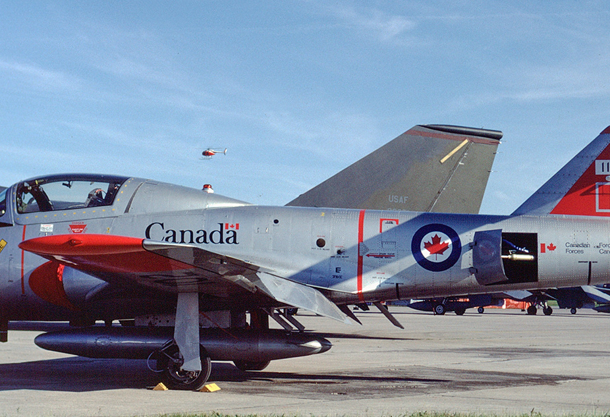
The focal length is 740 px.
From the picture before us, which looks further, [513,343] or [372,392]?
[513,343]

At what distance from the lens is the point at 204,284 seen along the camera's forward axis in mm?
9655

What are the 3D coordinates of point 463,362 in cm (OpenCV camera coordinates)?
(306, 299, 1435)

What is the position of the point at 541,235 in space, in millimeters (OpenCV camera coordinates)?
(3268, 377, 10321)

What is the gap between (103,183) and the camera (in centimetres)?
1070

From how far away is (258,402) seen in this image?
8.61m

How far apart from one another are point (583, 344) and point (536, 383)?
1003 cm

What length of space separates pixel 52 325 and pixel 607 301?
36646mm

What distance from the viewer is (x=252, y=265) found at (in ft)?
29.5

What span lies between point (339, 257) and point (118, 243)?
3.70 metres

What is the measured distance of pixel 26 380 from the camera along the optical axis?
1052cm

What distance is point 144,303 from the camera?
10610 mm

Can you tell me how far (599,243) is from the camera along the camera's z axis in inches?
400

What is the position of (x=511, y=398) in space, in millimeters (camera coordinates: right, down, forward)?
(2569, 2366, 9236)

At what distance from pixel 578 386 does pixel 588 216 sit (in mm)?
2444

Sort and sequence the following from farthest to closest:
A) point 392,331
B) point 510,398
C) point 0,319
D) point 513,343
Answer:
point 392,331
point 513,343
point 0,319
point 510,398

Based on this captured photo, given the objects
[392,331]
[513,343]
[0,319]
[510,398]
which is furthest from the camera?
[392,331]

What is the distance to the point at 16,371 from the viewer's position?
11829mm

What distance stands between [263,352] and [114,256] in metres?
2.99

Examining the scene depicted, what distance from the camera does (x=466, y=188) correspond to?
49.9 ft

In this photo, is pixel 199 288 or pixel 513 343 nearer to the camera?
pixel 199 288

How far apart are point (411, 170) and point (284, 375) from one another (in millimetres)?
5074
